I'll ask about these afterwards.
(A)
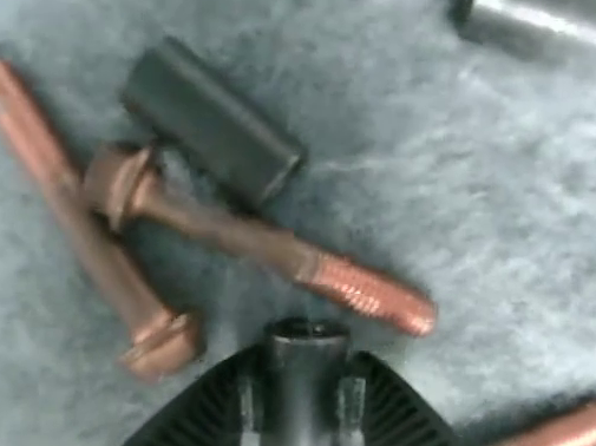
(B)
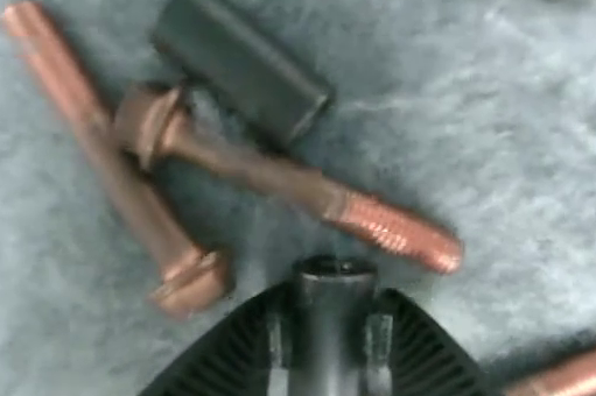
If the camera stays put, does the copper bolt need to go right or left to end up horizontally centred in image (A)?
Right.
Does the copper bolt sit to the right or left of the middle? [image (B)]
Left.
